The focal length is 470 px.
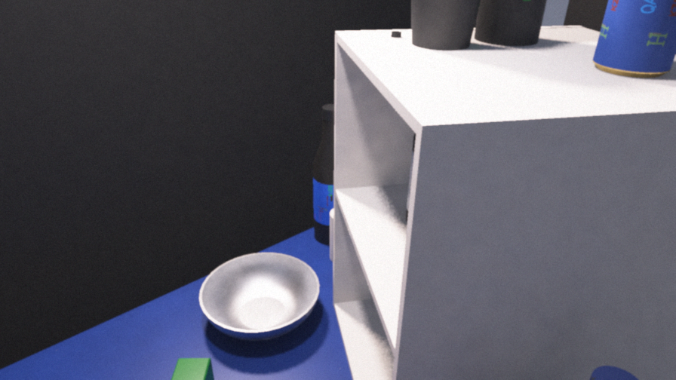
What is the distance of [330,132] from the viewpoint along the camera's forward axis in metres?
0.710

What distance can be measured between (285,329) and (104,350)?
23.1 centimetres

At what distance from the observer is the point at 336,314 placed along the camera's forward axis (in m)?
0.650

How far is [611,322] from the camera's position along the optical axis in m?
0.372

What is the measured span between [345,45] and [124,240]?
552 millimetres

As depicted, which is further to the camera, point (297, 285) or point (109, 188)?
point (109, 188)

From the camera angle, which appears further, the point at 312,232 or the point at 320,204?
the point at 312,232

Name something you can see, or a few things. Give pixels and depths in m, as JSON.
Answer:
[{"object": "bowl", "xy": [259, 295], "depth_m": 0.676}]

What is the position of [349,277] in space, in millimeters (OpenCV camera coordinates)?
(16, 119, 641)

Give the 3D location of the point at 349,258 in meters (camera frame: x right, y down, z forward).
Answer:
(0.015, 0.091, 0.626)

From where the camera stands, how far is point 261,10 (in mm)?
803

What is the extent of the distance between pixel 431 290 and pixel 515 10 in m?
0.269

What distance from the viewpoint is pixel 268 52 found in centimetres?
84.3

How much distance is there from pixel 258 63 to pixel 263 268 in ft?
1.209

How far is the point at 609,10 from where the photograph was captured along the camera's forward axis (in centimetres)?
34.8

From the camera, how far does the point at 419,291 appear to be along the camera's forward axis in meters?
0.318

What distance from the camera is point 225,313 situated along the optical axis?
25.14 inches

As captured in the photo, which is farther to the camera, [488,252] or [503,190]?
[488,252]
